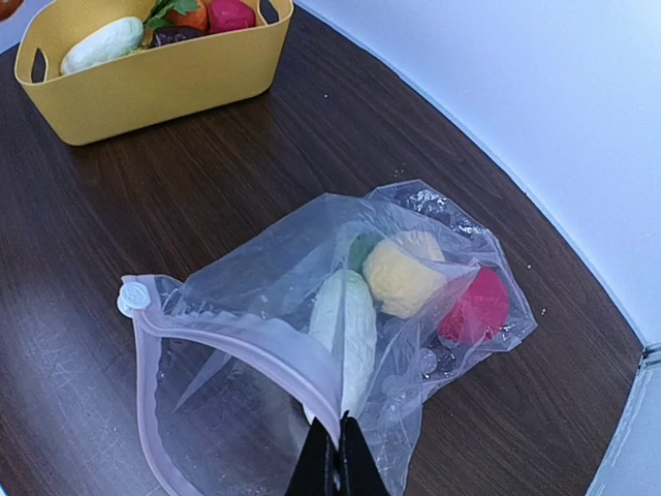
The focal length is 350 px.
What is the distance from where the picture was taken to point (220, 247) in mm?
318

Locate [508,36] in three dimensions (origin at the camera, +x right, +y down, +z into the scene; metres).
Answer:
(0.220, -0.266, 0.353)

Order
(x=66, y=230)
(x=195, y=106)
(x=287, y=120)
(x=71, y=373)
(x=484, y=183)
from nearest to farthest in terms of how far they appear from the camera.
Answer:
(x=71, y=373)
(x=66, y=230)
(x=195, y=106)
(x=287, y=120)
(x=484, y=183)

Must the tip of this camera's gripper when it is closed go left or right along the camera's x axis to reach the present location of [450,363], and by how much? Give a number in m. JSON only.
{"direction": "right", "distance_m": 0.109}

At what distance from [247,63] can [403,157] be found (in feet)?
0.702

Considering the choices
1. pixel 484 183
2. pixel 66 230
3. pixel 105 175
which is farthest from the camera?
pixel 484 183

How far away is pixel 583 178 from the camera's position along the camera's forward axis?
38.7 cm

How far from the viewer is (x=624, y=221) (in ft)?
1.202

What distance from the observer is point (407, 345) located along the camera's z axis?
29.0cm

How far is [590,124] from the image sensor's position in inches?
13.37

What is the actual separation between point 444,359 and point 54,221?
1.376ft

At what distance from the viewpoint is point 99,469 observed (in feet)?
0.684

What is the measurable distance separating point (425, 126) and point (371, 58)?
0.151 metres

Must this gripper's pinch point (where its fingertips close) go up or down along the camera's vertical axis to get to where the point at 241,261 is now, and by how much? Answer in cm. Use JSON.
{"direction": "up", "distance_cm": 4.0}

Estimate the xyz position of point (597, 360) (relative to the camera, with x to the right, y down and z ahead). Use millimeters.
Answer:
(351, 153, 362)

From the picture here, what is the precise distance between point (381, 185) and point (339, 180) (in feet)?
0.161

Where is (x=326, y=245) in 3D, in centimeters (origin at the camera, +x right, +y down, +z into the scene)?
(-0.8, -0.1, 33.2)

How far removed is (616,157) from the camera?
1.096ft

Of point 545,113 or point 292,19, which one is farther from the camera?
point 292,19

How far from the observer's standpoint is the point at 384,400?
272mm

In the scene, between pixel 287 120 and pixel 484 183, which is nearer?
pixel 287 120

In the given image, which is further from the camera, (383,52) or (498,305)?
(383,52)

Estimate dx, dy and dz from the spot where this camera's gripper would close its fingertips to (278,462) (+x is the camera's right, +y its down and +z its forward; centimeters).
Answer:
(-4.9, 12.3, 15.6)

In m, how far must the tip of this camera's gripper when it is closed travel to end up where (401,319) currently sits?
0.202

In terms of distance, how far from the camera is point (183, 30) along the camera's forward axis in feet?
1.099

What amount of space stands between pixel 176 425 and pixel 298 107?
37.2 cm

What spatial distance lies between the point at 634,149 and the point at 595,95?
0.271ft
